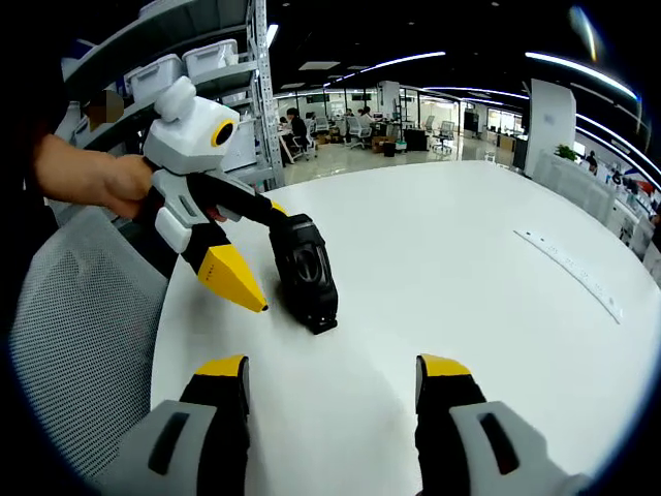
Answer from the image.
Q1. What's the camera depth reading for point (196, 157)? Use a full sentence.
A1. In camera coordinates, point (196, 157) has a depth of 137 millimetres.

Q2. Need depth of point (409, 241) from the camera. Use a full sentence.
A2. The camera's distance to point (409, 241) comes out to 299 millimetres.

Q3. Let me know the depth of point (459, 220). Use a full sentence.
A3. The camera sees point (459, 220) at a depth of 338 millimetres.

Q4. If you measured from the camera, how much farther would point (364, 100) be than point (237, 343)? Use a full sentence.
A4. Point (364, 100) sits deeper in the scene than point (237, 343), by 4722 millimetres.

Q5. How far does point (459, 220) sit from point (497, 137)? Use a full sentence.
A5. The distance from point (497, 137) to point (459, 220) is 6146 millimetres.

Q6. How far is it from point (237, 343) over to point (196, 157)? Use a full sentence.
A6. Point (196, 157) lies at a distance from point (237, 343) of about 173 millimetres.

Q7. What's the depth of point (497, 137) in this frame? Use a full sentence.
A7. The camera's distance to point (497, 137) comes out to 3882 millimetres.

